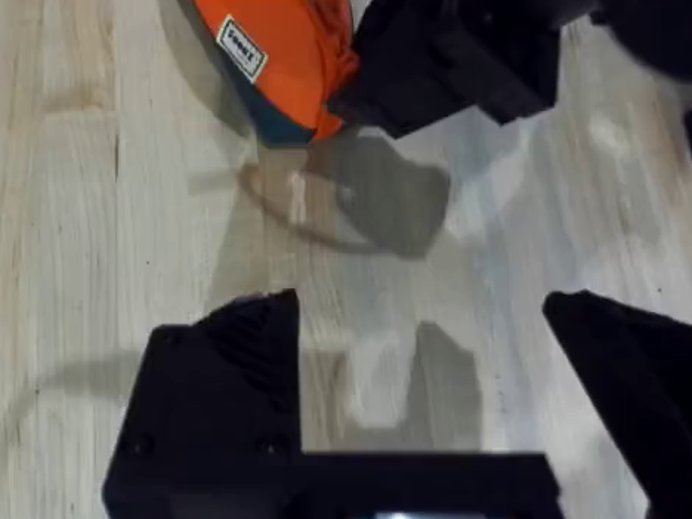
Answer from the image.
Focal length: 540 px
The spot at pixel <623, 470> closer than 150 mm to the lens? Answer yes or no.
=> No
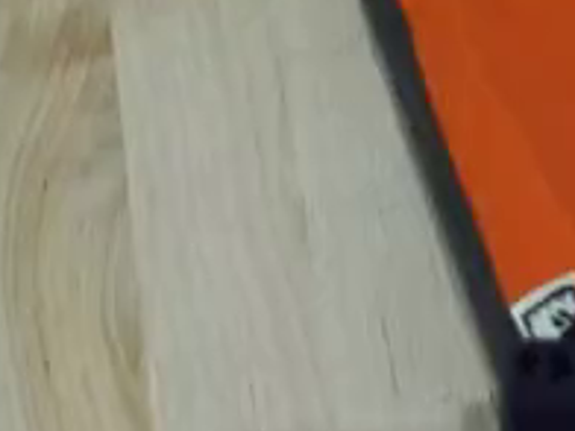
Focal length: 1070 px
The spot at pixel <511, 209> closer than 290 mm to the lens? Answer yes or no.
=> Yes
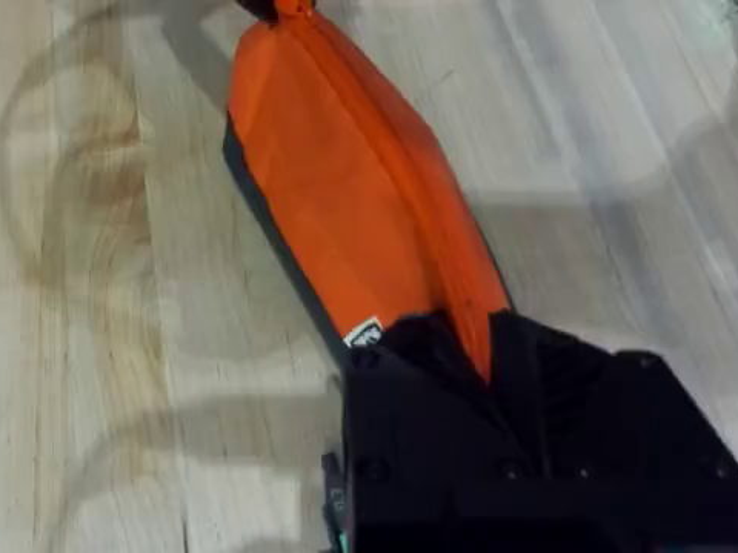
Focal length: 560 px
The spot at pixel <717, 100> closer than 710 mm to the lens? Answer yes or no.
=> Yes
